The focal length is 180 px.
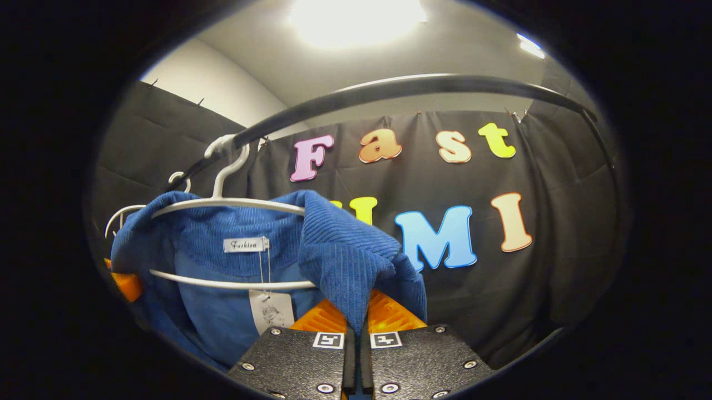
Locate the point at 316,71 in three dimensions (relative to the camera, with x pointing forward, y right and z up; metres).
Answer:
(1.459, -0.467, 1.727)

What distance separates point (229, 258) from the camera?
0.492 ft

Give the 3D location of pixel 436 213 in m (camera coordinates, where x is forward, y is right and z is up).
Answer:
(0.719, 0.343, -0.043)

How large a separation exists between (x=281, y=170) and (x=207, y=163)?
0.91 meters

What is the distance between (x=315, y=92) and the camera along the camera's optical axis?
1830 mm

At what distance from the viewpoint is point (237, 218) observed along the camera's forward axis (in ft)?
0.56

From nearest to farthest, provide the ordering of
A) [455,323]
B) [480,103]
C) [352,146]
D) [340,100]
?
[340,100], [455,323], [352,146], [480,103]

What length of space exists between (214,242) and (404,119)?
1.08 m

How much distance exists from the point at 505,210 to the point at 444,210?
1.046 feet

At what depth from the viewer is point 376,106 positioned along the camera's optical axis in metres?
2.12

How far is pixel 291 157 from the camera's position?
1021mm

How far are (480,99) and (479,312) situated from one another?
2600 mm

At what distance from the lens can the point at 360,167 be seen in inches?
34.79

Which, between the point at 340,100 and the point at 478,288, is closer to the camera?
the point at 340,100

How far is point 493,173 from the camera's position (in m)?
0.68

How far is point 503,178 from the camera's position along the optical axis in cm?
65.7

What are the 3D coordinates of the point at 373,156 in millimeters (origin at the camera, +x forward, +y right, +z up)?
(883, 84, 275)

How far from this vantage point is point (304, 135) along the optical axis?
1.06 meters

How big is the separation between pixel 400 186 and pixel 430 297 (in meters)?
0.58

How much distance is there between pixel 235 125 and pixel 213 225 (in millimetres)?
1238

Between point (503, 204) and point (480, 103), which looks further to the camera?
point (480, 103)

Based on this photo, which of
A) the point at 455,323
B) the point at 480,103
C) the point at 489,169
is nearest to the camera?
the point at 455,323

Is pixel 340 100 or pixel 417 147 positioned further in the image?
pixel 417 147
